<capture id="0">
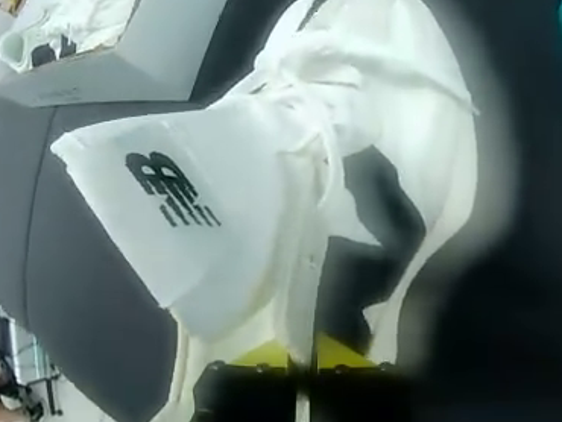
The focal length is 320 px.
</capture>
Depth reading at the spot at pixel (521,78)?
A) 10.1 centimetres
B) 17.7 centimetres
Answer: B)
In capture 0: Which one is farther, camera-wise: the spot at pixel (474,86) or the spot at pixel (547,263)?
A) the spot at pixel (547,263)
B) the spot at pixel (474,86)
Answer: B)
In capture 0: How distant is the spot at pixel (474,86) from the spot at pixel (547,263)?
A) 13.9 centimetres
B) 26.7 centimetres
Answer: A)
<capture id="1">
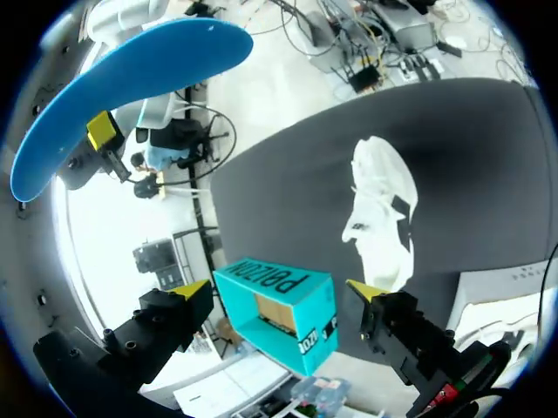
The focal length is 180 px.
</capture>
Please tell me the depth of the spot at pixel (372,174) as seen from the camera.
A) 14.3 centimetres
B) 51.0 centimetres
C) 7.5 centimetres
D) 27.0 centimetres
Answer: D)
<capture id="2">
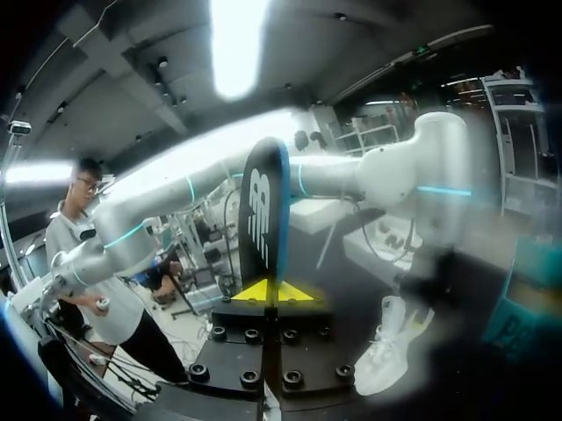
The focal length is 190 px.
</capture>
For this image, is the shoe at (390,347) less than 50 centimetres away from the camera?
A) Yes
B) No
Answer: A)
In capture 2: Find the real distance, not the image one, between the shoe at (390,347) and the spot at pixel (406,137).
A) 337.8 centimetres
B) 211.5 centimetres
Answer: A)
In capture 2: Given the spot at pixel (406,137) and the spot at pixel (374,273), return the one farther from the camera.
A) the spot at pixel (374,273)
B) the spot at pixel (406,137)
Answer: B)
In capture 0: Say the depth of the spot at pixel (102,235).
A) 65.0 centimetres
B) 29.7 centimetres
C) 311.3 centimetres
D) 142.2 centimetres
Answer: B)
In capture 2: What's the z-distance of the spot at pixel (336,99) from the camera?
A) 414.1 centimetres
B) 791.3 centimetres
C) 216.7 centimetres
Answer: A)
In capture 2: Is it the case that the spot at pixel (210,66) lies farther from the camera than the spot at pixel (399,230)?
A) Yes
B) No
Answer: A)
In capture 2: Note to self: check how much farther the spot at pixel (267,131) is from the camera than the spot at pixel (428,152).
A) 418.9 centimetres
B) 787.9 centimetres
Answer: A)
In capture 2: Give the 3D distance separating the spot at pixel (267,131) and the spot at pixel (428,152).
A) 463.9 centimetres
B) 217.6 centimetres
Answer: A)
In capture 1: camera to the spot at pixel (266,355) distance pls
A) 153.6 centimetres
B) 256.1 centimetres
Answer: B)
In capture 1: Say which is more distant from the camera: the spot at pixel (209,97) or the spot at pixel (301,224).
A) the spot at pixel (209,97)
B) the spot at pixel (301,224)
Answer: A)
